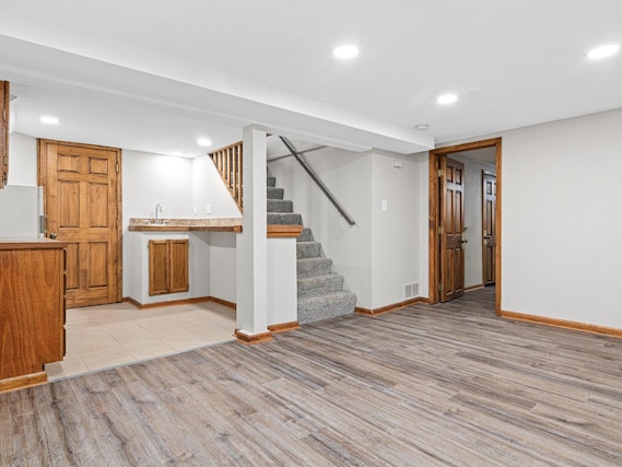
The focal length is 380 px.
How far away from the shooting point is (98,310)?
16.0 ft

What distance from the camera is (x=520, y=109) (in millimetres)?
3540

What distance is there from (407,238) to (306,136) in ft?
6.66

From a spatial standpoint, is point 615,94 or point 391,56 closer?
point 391,56

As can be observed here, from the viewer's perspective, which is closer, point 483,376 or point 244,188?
point 483,376

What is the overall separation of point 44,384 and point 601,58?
429 cm

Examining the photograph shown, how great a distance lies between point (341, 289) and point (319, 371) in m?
2.10

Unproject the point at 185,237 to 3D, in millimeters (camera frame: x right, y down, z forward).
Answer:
(-1762, 61, 5314)

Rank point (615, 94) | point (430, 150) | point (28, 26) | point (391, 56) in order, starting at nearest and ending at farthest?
point (28, 26)
point (391, 56)
point (615, 94)
point (430, 150)

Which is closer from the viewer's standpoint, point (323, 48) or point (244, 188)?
point (323, 48)

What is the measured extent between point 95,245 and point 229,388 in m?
3.69

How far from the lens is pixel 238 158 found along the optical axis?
5077 millimetres

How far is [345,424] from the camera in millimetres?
2034

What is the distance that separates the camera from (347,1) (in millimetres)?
1857

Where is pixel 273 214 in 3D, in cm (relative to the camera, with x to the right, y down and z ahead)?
(-49, -25, 499)

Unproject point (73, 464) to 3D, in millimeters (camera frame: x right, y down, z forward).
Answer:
(-1068, 1039, 1711)

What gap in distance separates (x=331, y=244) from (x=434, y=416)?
303cm

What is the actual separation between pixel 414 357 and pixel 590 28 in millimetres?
2464

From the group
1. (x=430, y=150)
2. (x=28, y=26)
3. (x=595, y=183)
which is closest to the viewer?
(x=28, y=26)

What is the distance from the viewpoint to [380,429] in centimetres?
199

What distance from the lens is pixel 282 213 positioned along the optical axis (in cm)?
517

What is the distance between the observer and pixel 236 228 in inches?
145

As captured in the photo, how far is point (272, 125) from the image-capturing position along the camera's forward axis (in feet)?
11.6
